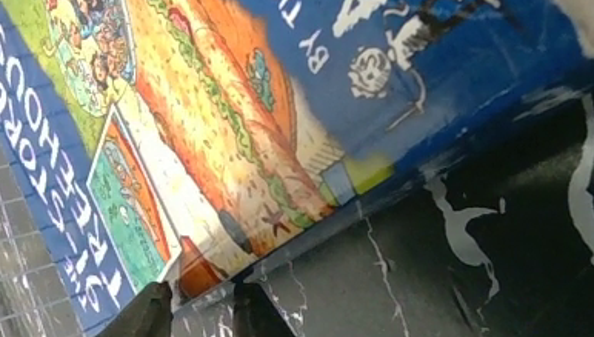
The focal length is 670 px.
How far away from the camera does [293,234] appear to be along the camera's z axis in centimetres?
11.0

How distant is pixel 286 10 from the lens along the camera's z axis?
97 mm

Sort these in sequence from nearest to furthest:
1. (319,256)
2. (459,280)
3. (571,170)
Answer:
(571,170)
(459,280)
(319,256)

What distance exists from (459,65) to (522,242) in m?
0.049

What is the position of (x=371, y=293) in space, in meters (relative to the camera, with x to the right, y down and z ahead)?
(0.016, 0.028, 0.151)

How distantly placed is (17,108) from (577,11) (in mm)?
184

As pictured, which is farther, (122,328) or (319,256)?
(319,256)

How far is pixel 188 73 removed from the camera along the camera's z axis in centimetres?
12.2

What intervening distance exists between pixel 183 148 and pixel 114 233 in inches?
2.02

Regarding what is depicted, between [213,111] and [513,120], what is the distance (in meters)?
0.053

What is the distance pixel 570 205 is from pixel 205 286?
0.073 metres

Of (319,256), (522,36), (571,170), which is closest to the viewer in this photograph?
(522,36)

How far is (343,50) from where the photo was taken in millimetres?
91

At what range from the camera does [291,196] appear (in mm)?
107

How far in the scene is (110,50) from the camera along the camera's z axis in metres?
0.145

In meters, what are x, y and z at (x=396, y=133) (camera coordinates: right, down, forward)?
(0.012, -0.004, 0.088)

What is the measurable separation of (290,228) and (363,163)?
0.071ft

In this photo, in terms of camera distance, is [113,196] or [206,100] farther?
[113,196]

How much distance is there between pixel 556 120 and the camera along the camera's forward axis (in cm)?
10.6

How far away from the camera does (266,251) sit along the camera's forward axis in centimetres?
11.8

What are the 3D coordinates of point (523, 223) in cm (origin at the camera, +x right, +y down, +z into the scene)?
(3.7, 0.9, 11.5)

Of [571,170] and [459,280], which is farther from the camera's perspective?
[459,280]

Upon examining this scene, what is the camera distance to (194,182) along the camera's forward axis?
130 millimetres
